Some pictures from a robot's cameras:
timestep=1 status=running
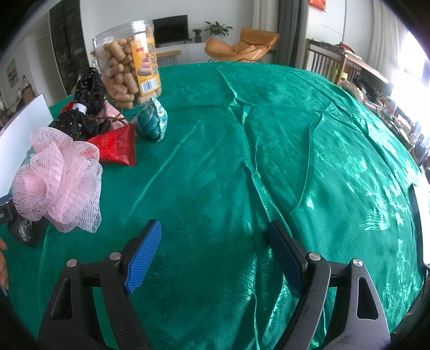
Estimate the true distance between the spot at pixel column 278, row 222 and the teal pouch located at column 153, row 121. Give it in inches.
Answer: 6.1 in
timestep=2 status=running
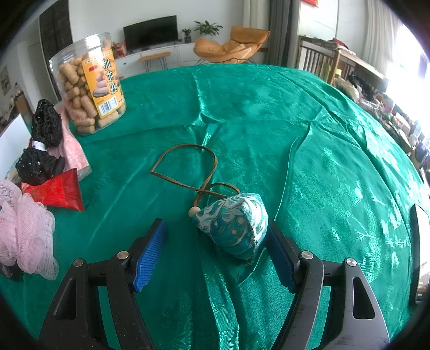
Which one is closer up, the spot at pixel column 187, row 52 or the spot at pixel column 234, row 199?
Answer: The spot at pixel column 234, row 199
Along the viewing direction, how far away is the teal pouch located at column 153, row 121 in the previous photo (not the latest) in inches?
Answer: 6.4 in
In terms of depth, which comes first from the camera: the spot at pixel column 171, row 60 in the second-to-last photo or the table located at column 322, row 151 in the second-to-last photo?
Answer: The table located at column 322, row 151 in the second-to-last photo
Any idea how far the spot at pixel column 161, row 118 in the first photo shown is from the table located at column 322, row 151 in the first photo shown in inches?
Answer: 7.9 in
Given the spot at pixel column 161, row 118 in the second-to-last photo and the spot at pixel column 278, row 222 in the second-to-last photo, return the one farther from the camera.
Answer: The spot at pixel column 161, row 118 in the second-to-last photo
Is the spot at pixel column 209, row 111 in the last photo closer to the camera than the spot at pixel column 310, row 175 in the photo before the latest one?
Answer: No
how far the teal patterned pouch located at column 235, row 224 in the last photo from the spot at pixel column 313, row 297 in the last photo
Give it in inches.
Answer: 2.2 in
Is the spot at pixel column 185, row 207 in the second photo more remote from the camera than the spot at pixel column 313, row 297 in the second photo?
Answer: Yes
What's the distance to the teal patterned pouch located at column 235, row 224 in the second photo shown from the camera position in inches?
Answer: 3.5 in
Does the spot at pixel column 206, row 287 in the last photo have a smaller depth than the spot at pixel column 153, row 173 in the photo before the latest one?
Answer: Yes
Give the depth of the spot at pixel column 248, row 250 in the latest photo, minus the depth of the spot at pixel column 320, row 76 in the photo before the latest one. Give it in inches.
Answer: -14.3 in
